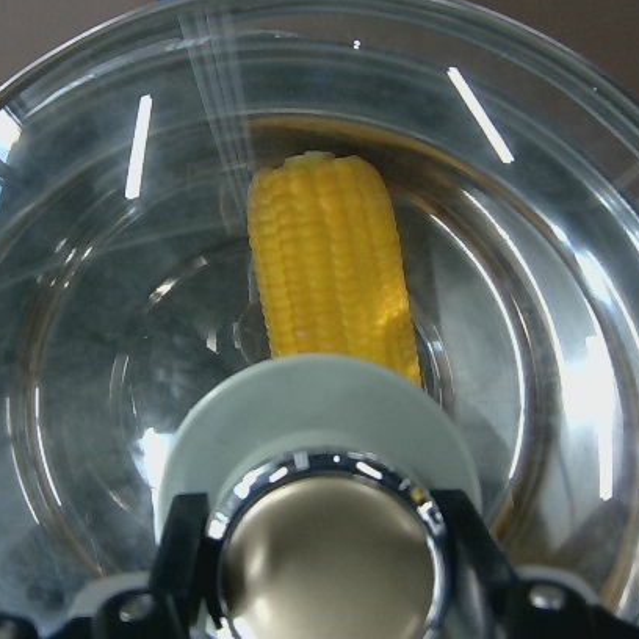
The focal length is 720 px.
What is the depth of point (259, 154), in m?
0.244
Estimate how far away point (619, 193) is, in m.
0.202
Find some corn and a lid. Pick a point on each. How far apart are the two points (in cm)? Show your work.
Corn: pixel (324, 238), depth ≈ 22.7 cm
Lid: pixel (60, 295), depth ≈ 26.0 cm
Offset across the image ≈ 9.5 cm
Depth offset = 26.0 − 22.7 = 3.3 cm
Total distance = √(offset across the image² + depth offset²) = √(9.5² + 3.3²) = 10.1 cm
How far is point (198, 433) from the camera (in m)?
0.161
